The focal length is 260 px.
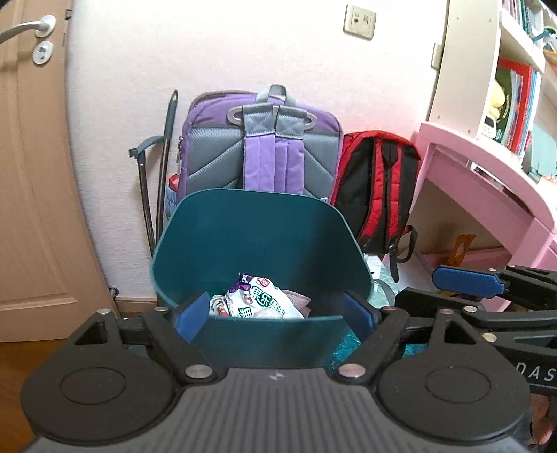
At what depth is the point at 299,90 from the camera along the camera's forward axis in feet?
1.865

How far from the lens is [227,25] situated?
444mm

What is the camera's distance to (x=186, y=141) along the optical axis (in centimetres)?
41.0

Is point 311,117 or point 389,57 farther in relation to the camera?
point 389,57

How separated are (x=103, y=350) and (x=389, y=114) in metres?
0.777

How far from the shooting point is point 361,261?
11.02 inches

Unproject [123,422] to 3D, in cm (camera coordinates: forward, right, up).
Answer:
(3.7, -3.3, -4.0)

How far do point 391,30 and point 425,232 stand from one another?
75.9 centimetres

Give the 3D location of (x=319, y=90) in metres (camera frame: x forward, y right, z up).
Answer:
(0.575, 0.109, 0.355)

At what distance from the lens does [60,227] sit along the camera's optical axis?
52.0 cm

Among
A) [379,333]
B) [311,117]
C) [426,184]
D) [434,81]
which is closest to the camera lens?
[379,333]

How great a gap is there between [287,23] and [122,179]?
1.893 ft

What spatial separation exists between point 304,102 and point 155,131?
373 mm

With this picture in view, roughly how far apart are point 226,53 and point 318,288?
1.750ft

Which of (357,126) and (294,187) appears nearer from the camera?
(294,187)

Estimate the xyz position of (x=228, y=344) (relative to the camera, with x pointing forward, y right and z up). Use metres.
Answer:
(0.219, -0.043, -0.101)

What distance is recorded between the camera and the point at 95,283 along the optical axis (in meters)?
0.666

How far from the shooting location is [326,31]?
0.484 m

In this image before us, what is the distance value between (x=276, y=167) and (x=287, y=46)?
0.327 m

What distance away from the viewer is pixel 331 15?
0.458m

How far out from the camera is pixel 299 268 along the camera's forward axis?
0.442m

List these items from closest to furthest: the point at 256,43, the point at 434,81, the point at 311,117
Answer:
the point at 311,117 → the point at 256,43 → the point at 434,81

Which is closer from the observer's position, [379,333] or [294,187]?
[379,333]
